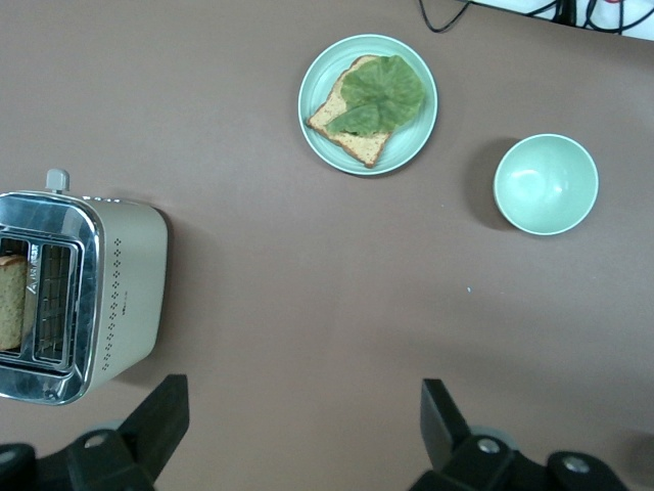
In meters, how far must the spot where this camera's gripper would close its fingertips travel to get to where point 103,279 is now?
0.399

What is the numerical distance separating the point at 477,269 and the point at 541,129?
0.736ft

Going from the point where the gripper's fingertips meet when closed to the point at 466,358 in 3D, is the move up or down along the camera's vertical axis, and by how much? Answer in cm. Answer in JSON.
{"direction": "down", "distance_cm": 10.4}

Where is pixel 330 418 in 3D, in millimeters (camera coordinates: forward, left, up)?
(628, -1, -269)

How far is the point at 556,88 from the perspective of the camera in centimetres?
57.1

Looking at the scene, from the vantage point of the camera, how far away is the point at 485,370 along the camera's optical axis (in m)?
0.605

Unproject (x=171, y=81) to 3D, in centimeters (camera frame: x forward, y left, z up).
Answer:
(61.1, 24.7, 26.2)

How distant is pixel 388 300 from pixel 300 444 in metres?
0.274

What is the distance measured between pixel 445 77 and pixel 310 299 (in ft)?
1.276

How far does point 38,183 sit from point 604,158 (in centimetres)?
87.6

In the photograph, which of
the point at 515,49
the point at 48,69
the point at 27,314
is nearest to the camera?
the point at 27,314

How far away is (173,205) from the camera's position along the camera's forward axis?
62.3 centimetres

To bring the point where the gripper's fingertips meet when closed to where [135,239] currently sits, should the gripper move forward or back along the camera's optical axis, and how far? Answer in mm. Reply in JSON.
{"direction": "forward", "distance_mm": 361}

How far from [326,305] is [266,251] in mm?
126

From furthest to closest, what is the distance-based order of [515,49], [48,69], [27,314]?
[48,69]
[515,49]
[27,314]

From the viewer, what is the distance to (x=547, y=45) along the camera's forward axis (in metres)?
0.568

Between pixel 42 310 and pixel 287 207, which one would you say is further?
pixel 287 207

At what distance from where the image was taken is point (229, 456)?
0.645 meters

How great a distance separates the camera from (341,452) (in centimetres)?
63.1

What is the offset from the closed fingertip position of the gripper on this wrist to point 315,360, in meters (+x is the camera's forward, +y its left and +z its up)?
(0.460, 0.013, -0.112)

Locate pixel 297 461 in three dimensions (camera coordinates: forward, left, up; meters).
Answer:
(0.637, 0.052, -0.343)

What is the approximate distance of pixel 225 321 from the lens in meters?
0.630

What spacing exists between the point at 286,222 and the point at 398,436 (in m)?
0.379

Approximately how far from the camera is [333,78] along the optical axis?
22.88 inches

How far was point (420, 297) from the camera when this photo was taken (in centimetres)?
60.5

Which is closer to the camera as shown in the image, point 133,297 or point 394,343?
point 133,297
